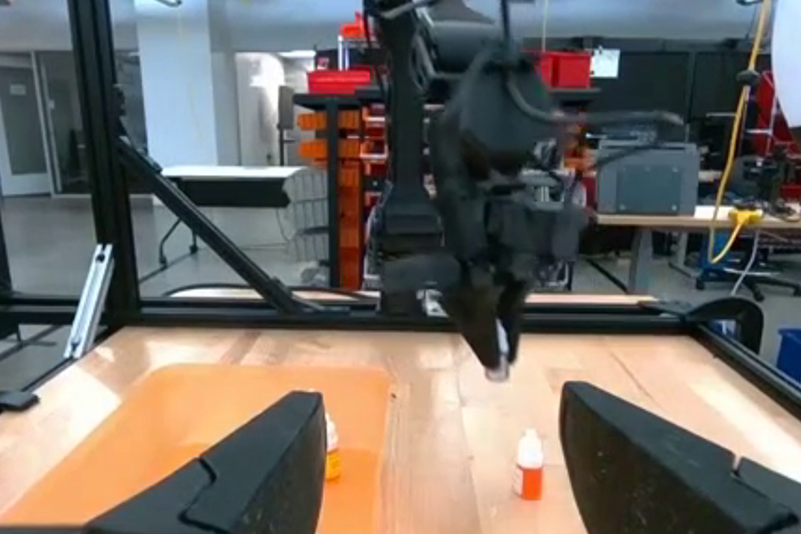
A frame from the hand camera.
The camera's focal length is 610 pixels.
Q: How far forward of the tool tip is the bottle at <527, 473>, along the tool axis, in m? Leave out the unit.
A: 0.258
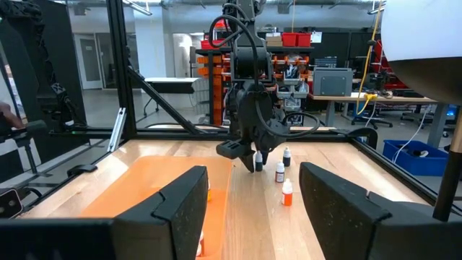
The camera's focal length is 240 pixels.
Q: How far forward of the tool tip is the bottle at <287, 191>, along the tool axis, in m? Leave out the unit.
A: 0.263
